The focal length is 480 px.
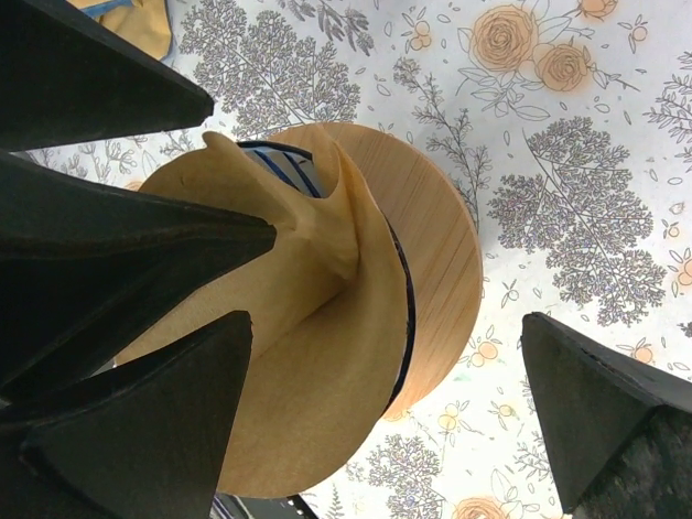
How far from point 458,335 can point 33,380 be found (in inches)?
5.01

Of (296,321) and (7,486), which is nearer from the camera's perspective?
(7,486)

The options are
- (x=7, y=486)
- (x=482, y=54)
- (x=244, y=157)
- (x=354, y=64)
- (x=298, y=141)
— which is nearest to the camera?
(x=7, y=486)

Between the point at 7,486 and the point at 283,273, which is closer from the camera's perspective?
the point at 7,486

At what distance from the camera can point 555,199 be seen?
28.5cm

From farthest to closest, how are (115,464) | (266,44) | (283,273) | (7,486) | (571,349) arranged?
(266,44) → (283,273) → (571,349) → (115,464) → (7,486)

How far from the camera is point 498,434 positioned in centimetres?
31.7

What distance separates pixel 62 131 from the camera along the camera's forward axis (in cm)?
15.2

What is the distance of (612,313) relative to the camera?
28.0cm

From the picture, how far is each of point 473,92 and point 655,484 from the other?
26.7 centimetres

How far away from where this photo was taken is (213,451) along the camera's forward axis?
12.0 cm

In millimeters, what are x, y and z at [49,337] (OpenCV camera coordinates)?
(-65, 17, 111)

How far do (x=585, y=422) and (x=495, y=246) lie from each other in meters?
0.21

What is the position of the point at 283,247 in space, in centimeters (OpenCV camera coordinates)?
(-1.9, -0.4, 14.9)

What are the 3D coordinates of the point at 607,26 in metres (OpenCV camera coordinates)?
(0.151, -0.135, 0.262)

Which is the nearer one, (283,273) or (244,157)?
(244,157)

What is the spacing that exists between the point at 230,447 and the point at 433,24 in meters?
0.27

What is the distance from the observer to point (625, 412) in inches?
3.13

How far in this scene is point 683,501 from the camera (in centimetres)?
6.3

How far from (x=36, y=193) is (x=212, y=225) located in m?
0.04

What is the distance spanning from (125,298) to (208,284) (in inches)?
1.24

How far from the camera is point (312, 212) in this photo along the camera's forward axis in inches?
5.31

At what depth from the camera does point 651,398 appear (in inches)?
2.94
